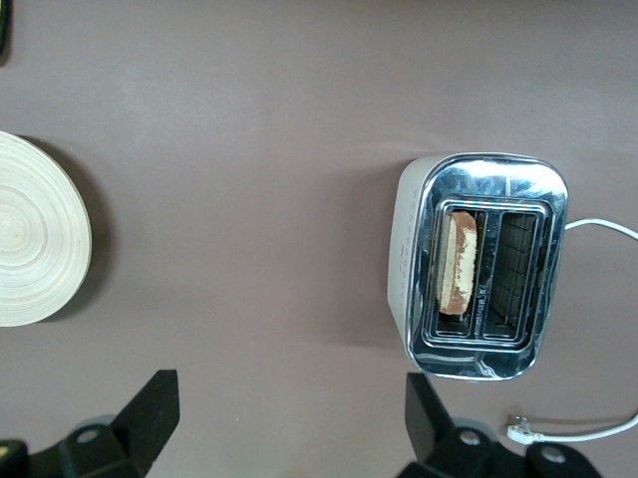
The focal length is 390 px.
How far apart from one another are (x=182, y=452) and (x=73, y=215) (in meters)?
0.436

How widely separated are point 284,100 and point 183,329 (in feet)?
1.278

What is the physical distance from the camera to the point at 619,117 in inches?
21.18

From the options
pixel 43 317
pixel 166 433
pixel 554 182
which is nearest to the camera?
pixel 166 433

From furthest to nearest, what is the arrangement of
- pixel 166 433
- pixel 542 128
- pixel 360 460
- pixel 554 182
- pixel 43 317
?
pixel 360 460 → pixel 43 317 → pixel 542 128 → pixel 554 182 → pixel 166 433

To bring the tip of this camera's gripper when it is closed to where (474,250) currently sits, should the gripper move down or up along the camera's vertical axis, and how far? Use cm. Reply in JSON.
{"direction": "up", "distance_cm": 5.1}

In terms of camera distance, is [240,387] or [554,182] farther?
[240,387]

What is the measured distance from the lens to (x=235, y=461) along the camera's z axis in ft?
2.184

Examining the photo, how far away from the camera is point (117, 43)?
541 millimetres

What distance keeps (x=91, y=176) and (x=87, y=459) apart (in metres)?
0.585

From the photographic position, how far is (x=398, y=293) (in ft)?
1.566

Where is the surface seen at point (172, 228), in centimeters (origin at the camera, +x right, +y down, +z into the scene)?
(-22.8, -1.9, 59.0)

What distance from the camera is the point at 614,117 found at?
538mm

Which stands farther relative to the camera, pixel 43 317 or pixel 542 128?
pixel 43 317

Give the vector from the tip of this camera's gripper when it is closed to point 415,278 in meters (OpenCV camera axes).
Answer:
(0.111, -0.019, 0.251)

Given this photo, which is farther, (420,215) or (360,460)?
(360,460)

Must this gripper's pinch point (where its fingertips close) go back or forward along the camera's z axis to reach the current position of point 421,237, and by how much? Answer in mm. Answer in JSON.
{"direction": "forward", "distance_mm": 240}

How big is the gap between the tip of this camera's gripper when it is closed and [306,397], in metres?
0.515

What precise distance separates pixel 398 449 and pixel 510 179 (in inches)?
19.70

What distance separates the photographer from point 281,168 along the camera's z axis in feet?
1.859

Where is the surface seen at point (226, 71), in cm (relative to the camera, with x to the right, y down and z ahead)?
(-13.4, -24.0, 54.4)

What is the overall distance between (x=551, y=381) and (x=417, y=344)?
346mm

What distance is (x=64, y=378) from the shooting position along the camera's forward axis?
25.27 inches

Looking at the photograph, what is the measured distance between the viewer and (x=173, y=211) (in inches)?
23.01

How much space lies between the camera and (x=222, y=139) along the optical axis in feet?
1.842

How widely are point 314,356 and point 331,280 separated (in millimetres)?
130

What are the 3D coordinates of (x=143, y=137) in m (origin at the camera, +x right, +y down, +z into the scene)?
(-0.263, -0.152, 0.565)
